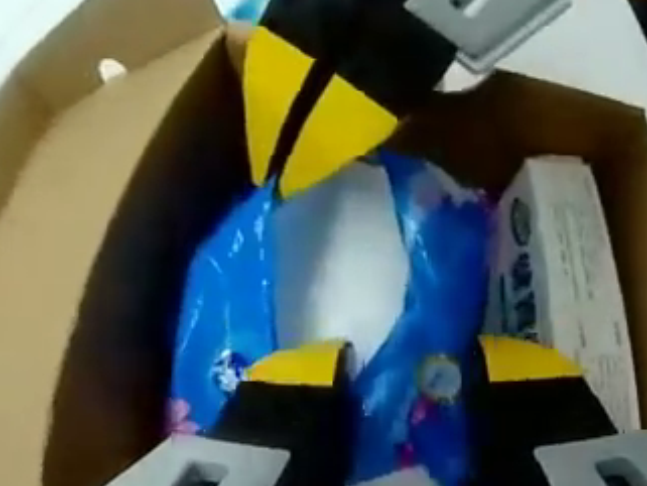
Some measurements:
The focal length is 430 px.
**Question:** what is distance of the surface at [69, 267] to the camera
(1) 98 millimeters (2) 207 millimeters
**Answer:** (1) 98 millimeters

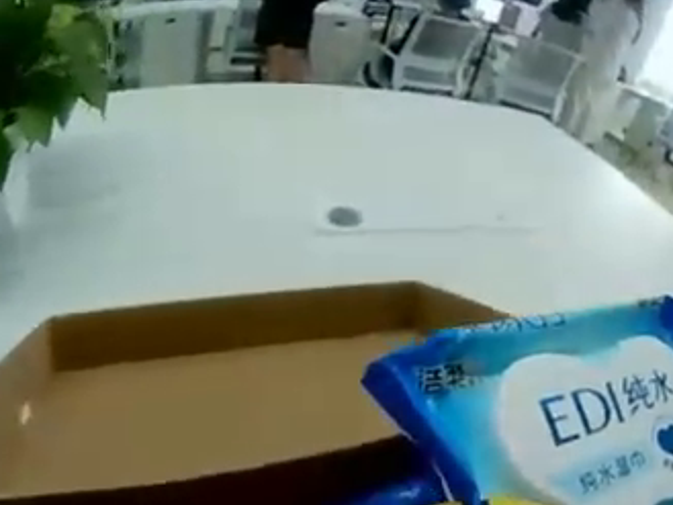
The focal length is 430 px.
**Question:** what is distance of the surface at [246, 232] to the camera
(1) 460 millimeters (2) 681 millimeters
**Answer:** (1) 460 millimeters

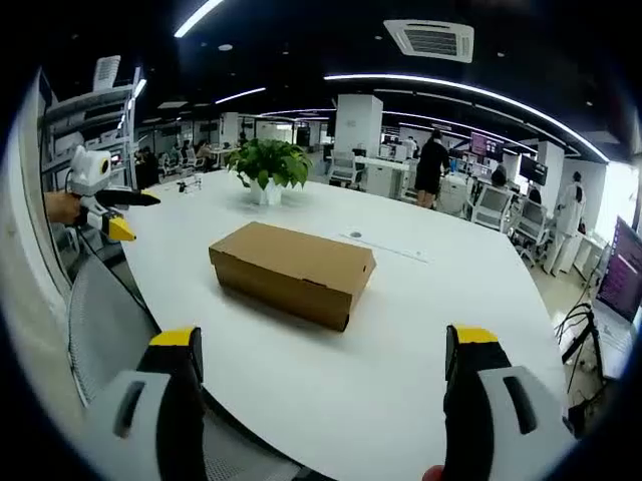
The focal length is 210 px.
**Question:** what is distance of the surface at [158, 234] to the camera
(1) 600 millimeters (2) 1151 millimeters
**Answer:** (1) 600 millimeters

